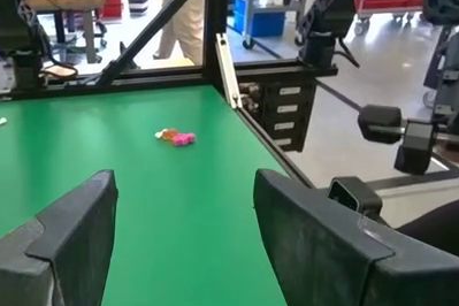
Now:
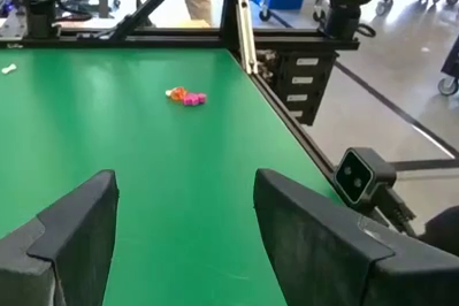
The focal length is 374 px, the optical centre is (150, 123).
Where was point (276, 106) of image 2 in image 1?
[262, 137]
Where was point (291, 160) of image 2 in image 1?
hidden
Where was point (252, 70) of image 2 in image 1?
[236, 104]
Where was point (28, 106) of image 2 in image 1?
[19, 159]
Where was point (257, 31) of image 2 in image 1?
[238, 65]
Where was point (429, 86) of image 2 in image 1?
[414, 100]
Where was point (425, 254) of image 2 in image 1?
on the gripper
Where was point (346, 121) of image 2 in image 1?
[338, 141]
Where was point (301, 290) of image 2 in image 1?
on the gripper
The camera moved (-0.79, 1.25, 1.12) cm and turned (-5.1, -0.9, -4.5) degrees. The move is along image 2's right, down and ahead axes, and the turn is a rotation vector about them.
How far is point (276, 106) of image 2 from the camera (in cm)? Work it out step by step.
In image 1: (262, 137)
Lens distortion: small
Corrected for the turn = (262, 137) rotated by (5.1, 0.9, 4.5) degrees = (268, 113)
Parallax in x = 268 - 276 = -8 px, too small to triangulate
Depth by eye: about 55.0 cm
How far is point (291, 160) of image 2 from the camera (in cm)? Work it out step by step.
In image 1: hidden, so can't triangulate
Depth by eye: about 44.3 cm
